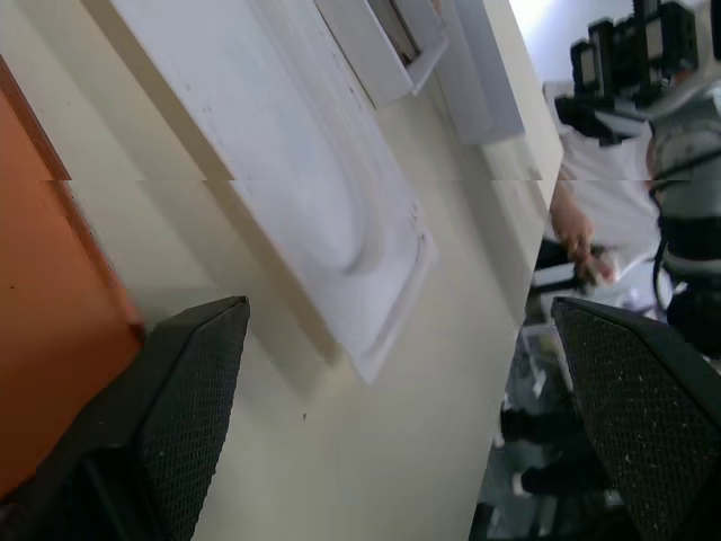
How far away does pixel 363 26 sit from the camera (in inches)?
7.64

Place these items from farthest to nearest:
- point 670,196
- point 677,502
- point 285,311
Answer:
point 670,196, point 285,311, point 677,502

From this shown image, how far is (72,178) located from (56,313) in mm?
29

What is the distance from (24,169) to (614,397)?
114 millimetres

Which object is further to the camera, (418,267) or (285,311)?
(418,267)

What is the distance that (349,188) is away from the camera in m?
0.172

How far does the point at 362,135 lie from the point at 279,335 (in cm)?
10.7

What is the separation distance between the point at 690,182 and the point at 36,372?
0.398m

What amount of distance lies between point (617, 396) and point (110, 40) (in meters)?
0.133

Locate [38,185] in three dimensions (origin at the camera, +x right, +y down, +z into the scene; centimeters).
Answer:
(-6.1, -1.6, 8.2)

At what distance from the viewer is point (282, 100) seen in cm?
15.1

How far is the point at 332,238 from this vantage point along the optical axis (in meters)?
0.154

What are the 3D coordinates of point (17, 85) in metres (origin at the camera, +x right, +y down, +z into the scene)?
(-0.067, -0.036, 0.085)

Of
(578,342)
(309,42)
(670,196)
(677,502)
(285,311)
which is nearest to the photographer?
(677,502)

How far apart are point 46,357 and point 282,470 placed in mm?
61

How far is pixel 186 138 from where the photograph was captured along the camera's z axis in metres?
0.115

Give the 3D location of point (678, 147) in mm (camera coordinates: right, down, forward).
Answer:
(225, -89, 312)

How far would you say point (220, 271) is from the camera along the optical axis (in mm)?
113

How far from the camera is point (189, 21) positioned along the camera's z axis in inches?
4.79

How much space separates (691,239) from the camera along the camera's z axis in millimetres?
355

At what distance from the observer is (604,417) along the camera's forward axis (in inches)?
3.11

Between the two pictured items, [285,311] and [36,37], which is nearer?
[36,37]

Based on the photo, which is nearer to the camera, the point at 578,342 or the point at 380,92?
the point at 578,342
